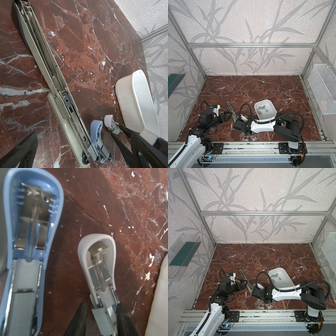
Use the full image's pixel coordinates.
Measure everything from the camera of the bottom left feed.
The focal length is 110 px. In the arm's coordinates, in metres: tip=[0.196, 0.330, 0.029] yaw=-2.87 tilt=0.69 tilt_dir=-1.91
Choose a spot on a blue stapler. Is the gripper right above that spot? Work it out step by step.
Blue stapler: at (31, 229)
Spot straight below the gripper: (95, 305)
Offset right in the picture ≈ -0.050 m
Offset up in the picture ≈ 0.058 m
Picture right, in the arm's axes = (cos(yaw), sin(yaw)) = (cos(-2.87), sin(-2.87)) = (-0.963, -0.268)
Picture up, in the arm's axes = (-sin(yaw), cos(yaw)) = (0.268, -0.963)
Move = offset right × picture right + offset up × picture up = -0.050 × (-0.963, -0.268) + 0.058 × (0.268, -0.963) = (0.064, -0.042) m
New position = tip + move = (0.196, 0.330) + (0.064, -0.042) = (0.260, 0.288) m
Distance to move = √(0.064² + (-0.042)²) = 0.077 m
Lined up (within 0.02 m)? 0.077 ≥ 0.02, so no
